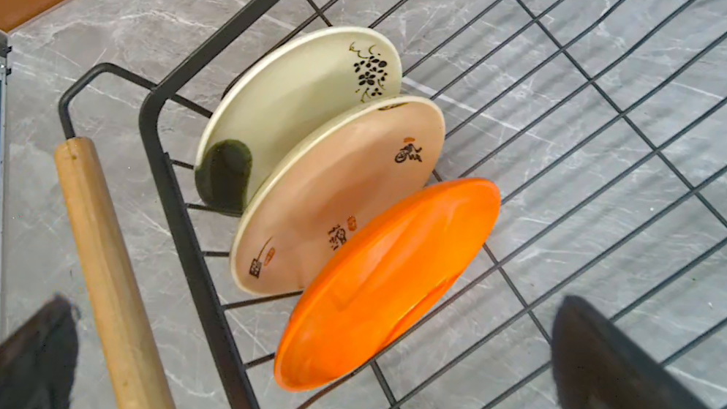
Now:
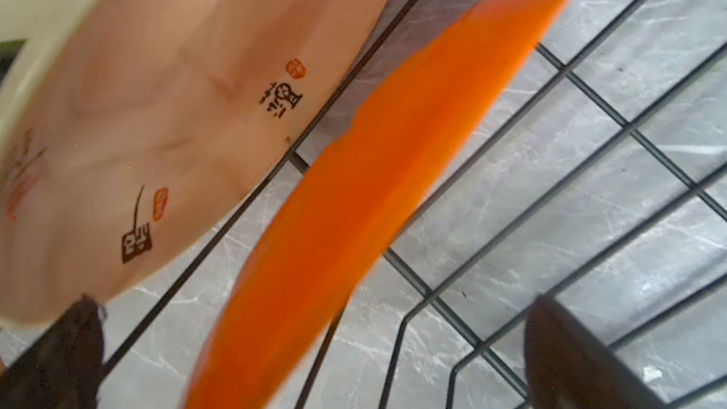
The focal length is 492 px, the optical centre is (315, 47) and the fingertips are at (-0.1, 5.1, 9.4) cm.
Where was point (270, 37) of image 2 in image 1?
[343, 197]
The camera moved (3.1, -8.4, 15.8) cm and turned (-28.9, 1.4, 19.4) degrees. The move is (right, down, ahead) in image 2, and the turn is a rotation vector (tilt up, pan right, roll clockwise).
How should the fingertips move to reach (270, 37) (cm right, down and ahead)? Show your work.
In image 1: (343, 197)
Lens distortion: small, but non-square pixels can throw off triangulation
Estimated depth ≈ 16.9 cm
Right of the camera = (x - centre x) * depth / focal length = (270 - 315) * 16.9 / 492 = -1.5 cm
Down from the camera = (y - centre y) * depth / focal length = (37 - 47) * 16.9 / 492 = -0.3 cm
From the fingertips = (right, down, depth) - fingertips = (-1.5, -0.3, 16.9) - (-0.1, 5.1, 9.4) = (-1.4, -5.4, 7.5) cm
Between the fingers? no
